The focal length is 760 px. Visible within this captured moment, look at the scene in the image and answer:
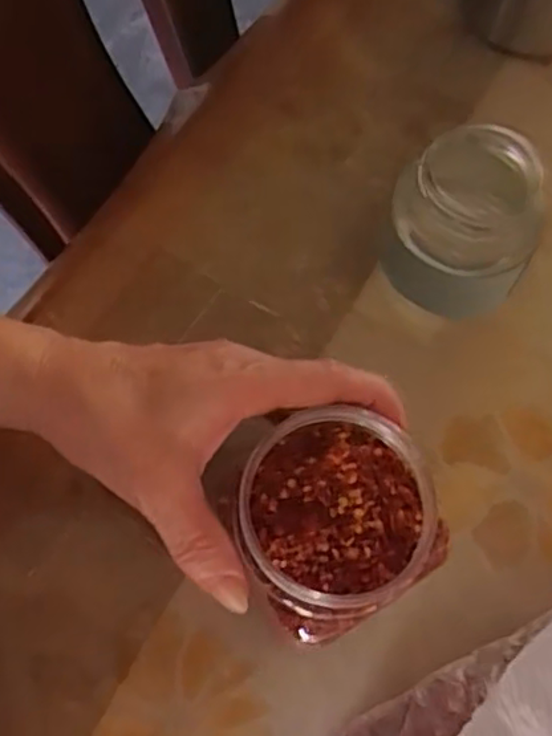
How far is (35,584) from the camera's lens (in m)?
0.379

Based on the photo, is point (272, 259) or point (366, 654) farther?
point (272, 259)

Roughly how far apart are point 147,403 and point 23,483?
14.7 cm

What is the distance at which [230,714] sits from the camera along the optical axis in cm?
35.9

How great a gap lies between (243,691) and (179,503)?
0.128 meters

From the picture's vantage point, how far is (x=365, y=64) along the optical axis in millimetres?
503

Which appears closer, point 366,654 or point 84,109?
point 366,654

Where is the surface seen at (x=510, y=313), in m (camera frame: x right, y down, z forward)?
(0.131, -0.031, 0.425)

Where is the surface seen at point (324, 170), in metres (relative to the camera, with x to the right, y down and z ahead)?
(0.031, -0.126, 0.477)

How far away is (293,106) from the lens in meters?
0.493

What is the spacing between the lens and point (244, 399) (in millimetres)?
290

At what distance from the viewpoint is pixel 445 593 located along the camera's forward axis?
383 mm

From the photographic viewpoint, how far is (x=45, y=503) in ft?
1.290

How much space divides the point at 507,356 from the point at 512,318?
0.022 meters

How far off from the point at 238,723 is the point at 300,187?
300mm

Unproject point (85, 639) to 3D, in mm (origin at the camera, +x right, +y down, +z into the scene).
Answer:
(-89, 127, 367)

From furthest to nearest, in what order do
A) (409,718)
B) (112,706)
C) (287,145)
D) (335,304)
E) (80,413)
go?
(287,145) → (335,304) → (112,706) → (409,718) → (80,413)

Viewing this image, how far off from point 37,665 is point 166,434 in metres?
0.156

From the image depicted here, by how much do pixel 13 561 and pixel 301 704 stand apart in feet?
0.508

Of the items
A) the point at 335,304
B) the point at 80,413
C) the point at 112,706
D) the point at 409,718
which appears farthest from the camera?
the point at 335,304

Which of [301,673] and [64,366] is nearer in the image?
[64,366]

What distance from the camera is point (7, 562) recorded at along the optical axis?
38.4 centimetres

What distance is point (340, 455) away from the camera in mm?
296
